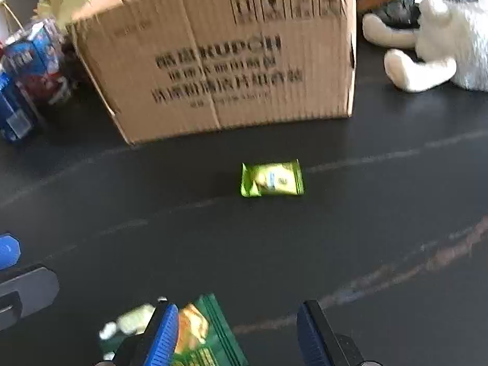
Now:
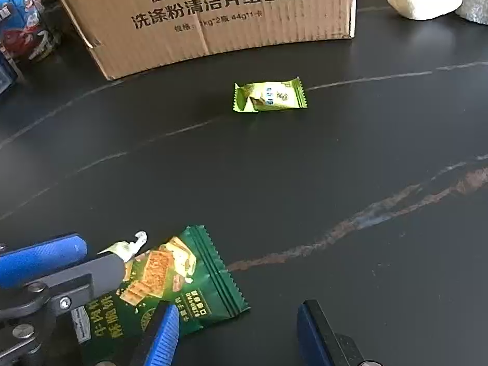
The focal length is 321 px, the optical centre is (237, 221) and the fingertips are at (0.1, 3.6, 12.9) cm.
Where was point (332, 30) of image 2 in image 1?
[331, 110]
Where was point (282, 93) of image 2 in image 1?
[283, 177]
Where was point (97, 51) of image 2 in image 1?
[118, 118]
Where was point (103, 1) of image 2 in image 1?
[125, 75]
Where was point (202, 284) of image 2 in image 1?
[213, 344]
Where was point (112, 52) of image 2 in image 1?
[132, 120]
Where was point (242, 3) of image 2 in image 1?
[251, 85]
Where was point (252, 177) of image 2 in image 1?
[255, 255]
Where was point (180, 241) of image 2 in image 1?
[195, 308]
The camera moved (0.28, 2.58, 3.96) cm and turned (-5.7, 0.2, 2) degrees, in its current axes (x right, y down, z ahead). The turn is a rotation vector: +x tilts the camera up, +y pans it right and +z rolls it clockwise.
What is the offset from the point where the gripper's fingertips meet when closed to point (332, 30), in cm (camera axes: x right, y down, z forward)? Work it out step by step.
Same point in image 1: (331, 110)
Lens distortion: too large to triangulate
Depth by eye ≈ 22.7 cm
Right of the camera ≈ 8.0 cm
Down from the camera ≈ -16.0 cm
From the fingertips = (right, down, depth) - fingertips = (8.0, -16.0, 22.7) - (0.1, 3.6, 12.9) = (7.9, -19.6, 9.8) cm
Would closing now pinch that exact spot? no
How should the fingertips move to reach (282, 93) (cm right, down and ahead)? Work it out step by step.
Same point in image 1: (283, 177)
Lens distortion: too large to triangulate
Depth by eye ≈ 19.9 cm
Right of the camera ≈ 3.0 cm
Down from the camera ≈ -8.5 cm
From the fingertips = (right, down, depth) - fingertips = (3.0, -8.5, 19.9) - (0.1, 3.6, 12.9) = (2.9, -12.1, 7.0) cm
Would closing now pinch that exact spot? no
